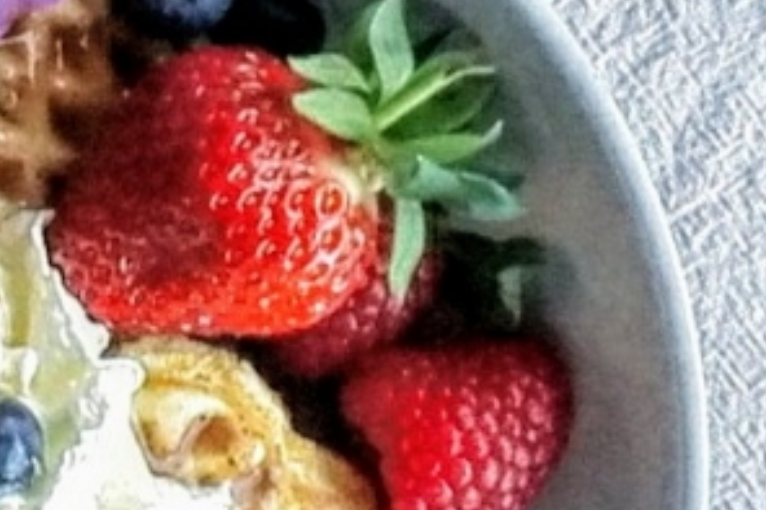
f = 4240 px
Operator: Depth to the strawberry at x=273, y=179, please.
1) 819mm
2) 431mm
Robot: 2
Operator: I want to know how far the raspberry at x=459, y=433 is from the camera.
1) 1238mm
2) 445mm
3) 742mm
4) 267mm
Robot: 2
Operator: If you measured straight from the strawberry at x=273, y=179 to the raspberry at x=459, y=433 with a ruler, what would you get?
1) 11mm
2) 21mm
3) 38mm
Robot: 3
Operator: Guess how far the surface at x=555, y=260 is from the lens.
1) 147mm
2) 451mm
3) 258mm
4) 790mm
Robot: 2
